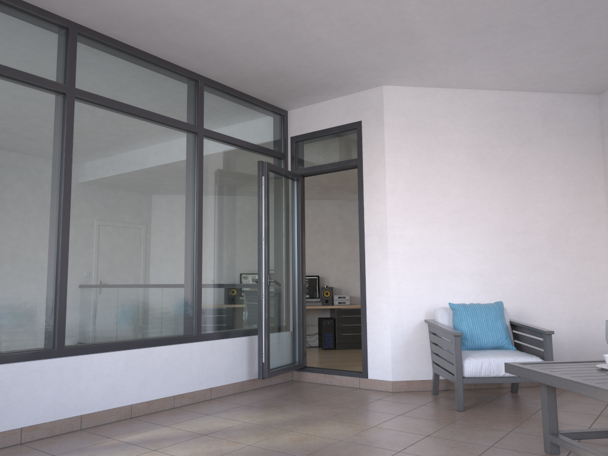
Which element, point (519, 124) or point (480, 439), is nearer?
point (480, 439)

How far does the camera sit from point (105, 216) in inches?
156

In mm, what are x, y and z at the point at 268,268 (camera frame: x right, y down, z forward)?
(-333, 377, 4876)

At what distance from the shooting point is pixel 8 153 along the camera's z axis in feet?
11.2

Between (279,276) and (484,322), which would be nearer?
(484,322)

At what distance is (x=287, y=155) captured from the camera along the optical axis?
5.75m

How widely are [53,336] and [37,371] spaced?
0.82 feet

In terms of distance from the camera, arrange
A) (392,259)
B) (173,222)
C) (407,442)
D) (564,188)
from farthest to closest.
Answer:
(564,188) > (392,259) > (173,222) > (407,442)

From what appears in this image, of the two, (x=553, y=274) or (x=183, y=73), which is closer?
(x=183, y=73)

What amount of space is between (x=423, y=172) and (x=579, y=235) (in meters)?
1.70

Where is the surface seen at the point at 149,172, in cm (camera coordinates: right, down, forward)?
(-127, -45, 431)

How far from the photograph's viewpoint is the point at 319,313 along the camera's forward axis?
9629 millimetres

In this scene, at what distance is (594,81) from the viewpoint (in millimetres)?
5068

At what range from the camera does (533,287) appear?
16.7 ft

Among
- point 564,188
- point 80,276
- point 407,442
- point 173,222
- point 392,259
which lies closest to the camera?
point 407,442

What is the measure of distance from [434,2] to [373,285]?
8.25 ft

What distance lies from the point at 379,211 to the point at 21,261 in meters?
3.04

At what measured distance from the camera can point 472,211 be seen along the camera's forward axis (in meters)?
5.10

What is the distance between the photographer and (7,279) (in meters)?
3.36

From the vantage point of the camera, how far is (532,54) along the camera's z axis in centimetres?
447

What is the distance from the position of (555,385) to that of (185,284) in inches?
116

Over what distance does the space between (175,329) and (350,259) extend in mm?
5779

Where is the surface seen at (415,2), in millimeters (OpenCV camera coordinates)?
(772, -1558, 3632)
